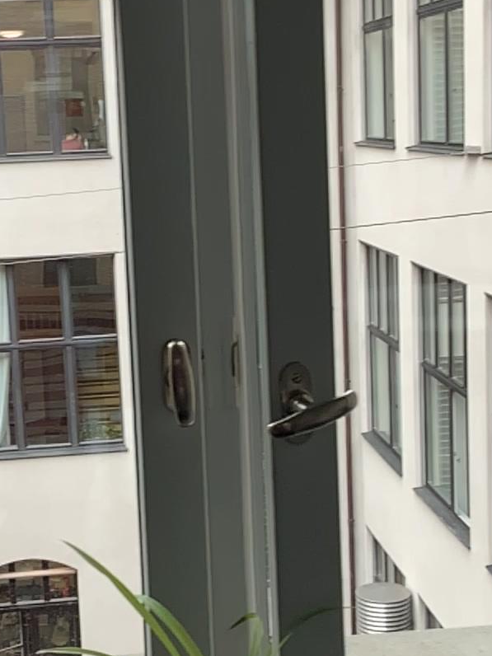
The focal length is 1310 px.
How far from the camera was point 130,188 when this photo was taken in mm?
1142

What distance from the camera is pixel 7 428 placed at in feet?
8.70

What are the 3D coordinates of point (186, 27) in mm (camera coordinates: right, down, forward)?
(-52, -264, 1147)

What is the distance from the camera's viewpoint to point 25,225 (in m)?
2.34

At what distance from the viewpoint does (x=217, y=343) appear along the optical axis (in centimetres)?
120

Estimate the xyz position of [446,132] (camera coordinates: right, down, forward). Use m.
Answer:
(0.53, -0.52, 3.46)

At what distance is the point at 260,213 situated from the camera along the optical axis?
1.05m

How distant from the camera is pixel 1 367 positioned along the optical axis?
8.66 ft

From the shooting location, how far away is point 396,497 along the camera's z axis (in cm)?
267

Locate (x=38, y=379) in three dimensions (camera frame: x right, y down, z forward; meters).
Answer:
(-0.42, 0.11, 2.67)

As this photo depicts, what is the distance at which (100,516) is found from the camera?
106 inches

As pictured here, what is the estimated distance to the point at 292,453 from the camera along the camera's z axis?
1077 millimetres
